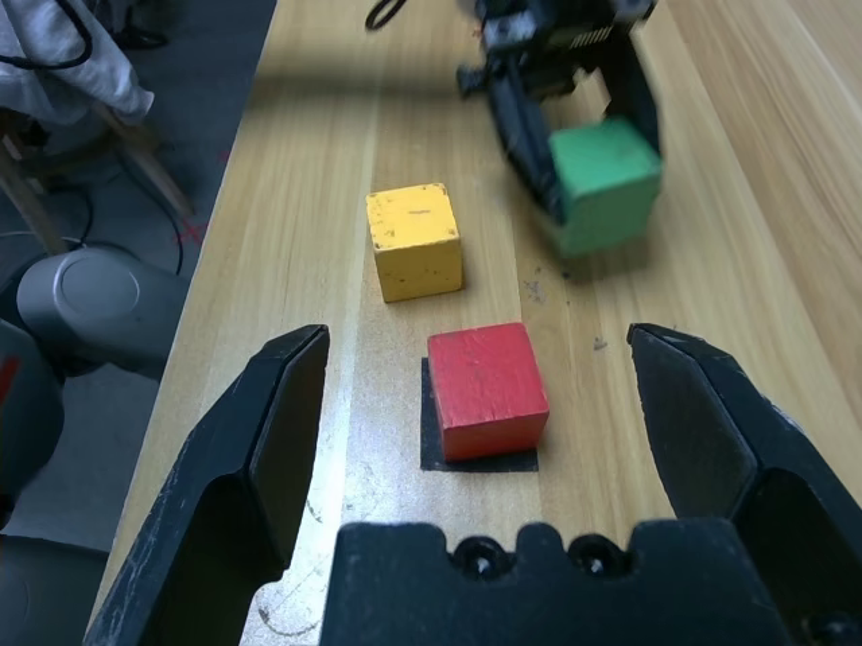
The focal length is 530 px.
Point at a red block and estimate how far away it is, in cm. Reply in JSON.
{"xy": [485, 389], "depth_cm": 19.6}
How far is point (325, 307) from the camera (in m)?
0.27
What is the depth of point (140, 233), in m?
1.35
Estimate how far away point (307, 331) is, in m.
0.12
